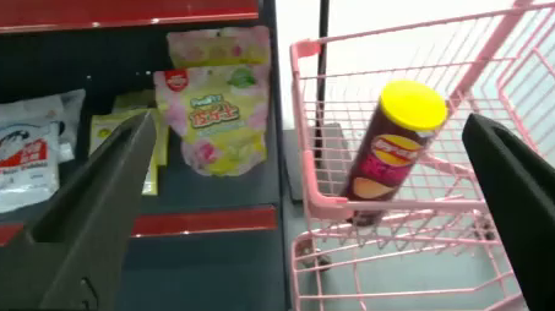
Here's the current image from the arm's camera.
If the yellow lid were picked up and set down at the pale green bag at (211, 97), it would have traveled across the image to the left.
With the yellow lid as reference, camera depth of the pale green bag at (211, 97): farther.
